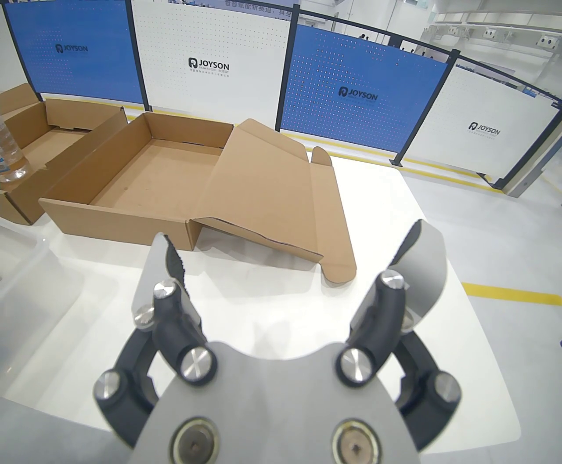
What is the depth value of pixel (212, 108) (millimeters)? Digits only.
2271
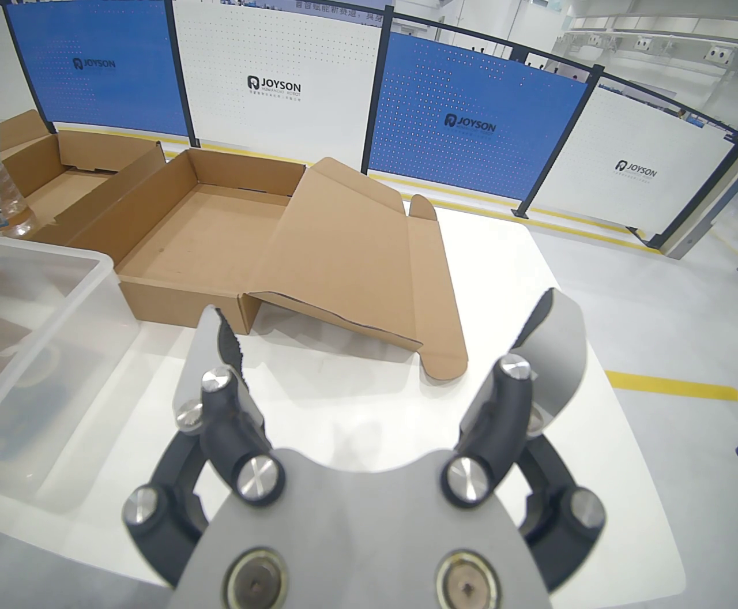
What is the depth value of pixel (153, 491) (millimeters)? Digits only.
64
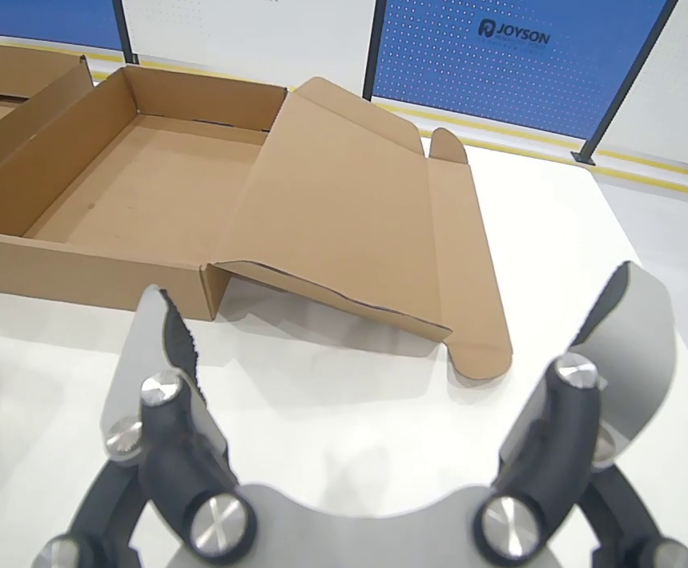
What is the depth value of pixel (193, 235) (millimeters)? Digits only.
390
